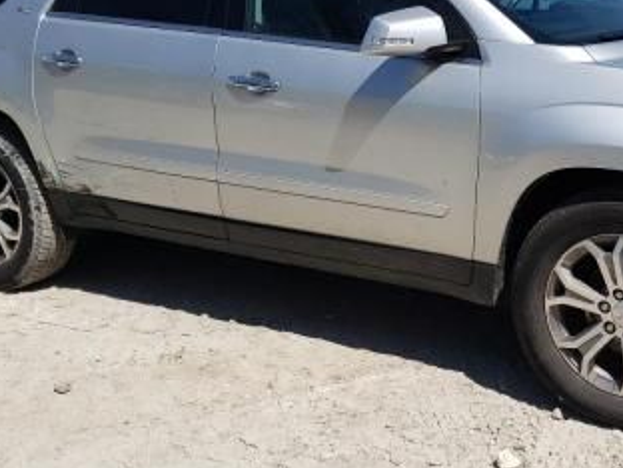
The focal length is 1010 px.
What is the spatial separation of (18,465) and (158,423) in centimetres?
48

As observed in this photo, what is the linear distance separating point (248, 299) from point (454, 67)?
187 cm

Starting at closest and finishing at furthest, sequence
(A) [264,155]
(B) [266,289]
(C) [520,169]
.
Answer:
(C) [520,169]
(A) [264,155]
(B) [266,289]

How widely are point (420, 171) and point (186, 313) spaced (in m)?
1.64

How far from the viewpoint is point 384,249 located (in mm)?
3918

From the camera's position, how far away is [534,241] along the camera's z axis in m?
3.50

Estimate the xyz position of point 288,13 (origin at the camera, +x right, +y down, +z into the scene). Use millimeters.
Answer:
(-94, -884, 4045)

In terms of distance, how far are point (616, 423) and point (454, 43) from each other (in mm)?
1452

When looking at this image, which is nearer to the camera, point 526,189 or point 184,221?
point 526,189

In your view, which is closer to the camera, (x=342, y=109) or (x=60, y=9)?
(x=342, y=109)

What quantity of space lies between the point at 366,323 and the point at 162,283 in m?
1.23

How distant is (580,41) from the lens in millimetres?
3550

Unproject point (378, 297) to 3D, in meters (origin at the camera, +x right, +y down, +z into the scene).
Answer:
(0.32, 0.30, 4.94)

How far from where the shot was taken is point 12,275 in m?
5.16

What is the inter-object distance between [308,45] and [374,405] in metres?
1.39

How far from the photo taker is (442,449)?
11.5 feet

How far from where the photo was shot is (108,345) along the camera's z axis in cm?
458

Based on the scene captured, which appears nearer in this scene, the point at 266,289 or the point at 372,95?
the point at 372,95

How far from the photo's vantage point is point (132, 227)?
4.73 metres

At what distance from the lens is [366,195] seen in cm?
387

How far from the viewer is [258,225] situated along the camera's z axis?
4265 mm

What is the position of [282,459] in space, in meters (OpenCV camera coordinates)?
(-0.09, 0.75, 3.53)

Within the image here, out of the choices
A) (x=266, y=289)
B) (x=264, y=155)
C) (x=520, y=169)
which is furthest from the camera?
(x=266, y=289)
